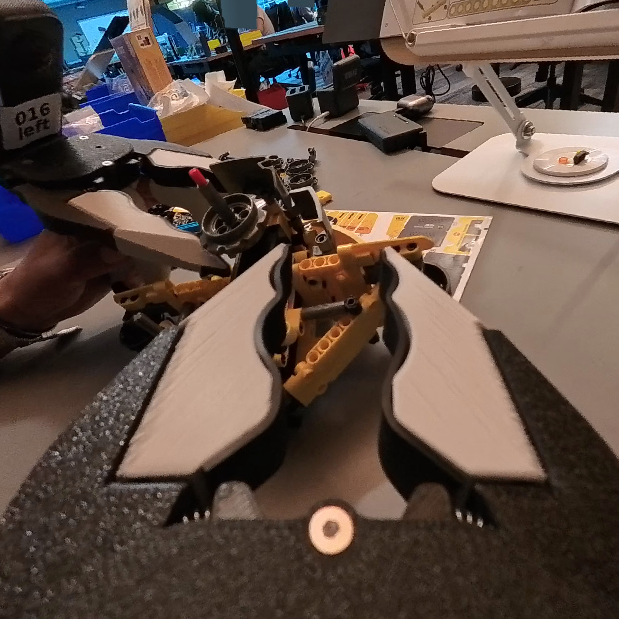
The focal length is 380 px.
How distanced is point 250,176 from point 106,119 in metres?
0.689

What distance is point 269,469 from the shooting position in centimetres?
7.6

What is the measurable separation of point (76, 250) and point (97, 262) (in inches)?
0.56

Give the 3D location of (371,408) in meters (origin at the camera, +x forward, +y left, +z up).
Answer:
(0.215, -0.036, -0.055)

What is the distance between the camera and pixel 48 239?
28.1cm

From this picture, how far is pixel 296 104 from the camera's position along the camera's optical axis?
732mm

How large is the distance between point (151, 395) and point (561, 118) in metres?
0.569

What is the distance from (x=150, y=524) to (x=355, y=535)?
3.0 cm

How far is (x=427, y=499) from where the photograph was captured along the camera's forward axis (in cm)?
6.0

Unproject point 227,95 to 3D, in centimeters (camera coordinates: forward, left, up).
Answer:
(83.1, 17.7, 47.2)

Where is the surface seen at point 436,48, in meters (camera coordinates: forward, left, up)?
(0.292, -0.105, 0.214)

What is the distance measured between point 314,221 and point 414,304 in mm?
120

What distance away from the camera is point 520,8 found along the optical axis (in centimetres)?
23.3

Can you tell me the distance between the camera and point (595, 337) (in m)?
0.206

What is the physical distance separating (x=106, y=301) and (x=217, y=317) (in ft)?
1.133

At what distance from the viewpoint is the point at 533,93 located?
2.158 meters

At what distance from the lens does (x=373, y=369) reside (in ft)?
0.773

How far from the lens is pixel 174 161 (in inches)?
10.71
